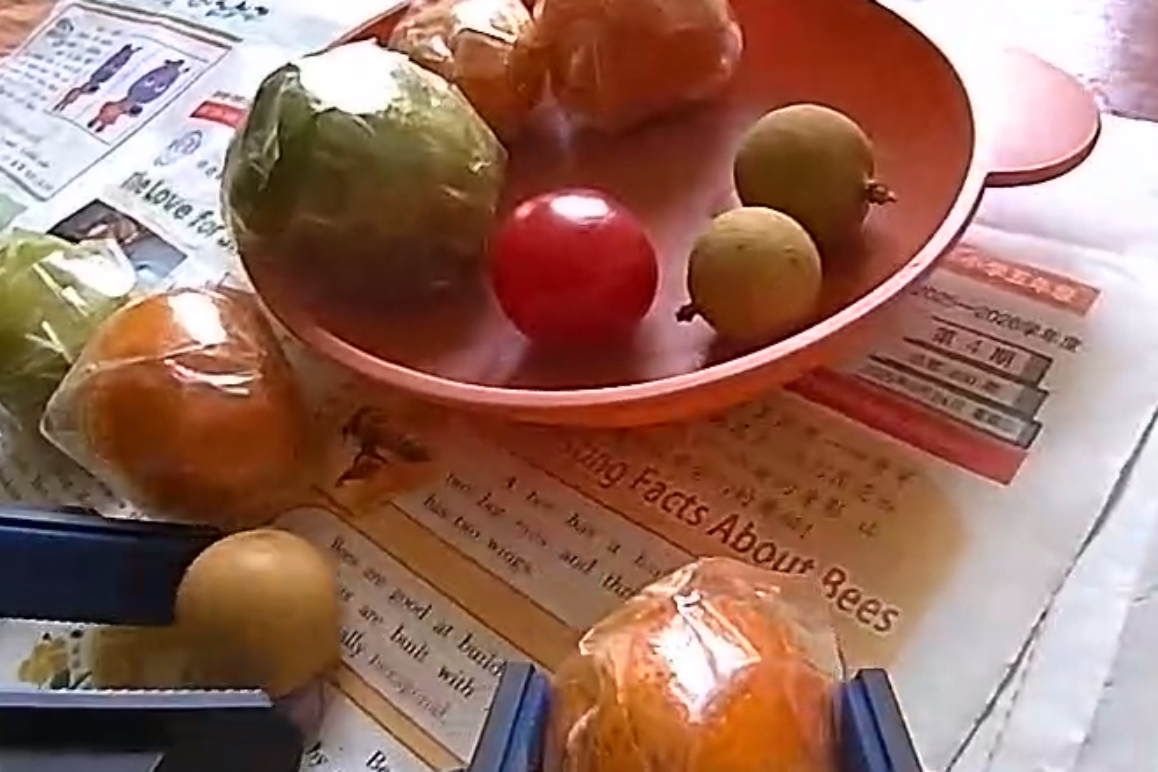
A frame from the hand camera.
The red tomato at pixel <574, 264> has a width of 0.028 metres.
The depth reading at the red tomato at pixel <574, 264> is 0.173 metres.
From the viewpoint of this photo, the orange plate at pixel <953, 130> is 0.184 metres away.
